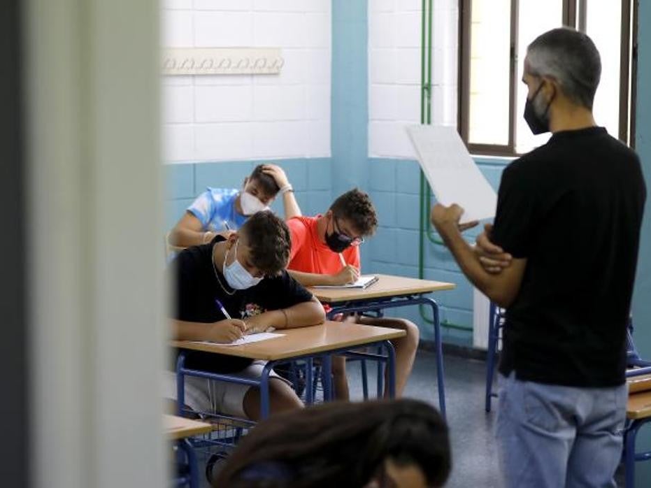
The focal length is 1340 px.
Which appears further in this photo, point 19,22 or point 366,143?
point 366,143

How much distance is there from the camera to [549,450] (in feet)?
8.85

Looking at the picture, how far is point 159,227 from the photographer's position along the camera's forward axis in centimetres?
97

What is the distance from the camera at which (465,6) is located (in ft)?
24.6

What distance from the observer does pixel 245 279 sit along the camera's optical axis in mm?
4508

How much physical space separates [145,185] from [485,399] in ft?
18.4

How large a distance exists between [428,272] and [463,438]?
6.97 feet

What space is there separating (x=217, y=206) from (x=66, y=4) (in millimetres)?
5541

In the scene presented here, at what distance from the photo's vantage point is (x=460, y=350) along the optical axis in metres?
7.67

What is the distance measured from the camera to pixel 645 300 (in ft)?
14.6

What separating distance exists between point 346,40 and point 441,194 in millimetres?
5331

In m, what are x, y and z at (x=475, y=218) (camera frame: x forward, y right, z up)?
(2.76, 0.31, 0.05)

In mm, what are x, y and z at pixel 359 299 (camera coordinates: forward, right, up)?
(5612, 141, -234)

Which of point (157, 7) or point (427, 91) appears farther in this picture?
point (427, 91)

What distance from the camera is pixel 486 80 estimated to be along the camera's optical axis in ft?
24.6

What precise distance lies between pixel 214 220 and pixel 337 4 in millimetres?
2083

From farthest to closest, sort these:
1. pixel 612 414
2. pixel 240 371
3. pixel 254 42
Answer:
pixel 254 42, pixel 240 371, pixel 612 414

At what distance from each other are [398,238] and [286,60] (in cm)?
124

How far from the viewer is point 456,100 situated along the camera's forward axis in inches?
299

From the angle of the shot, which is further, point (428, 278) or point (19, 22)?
point (428, 278)

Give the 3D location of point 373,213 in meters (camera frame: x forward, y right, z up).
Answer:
(5.70, 0.20, 0.13)

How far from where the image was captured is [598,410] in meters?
2.73

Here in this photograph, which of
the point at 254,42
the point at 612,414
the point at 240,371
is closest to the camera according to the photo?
the point at 612,414
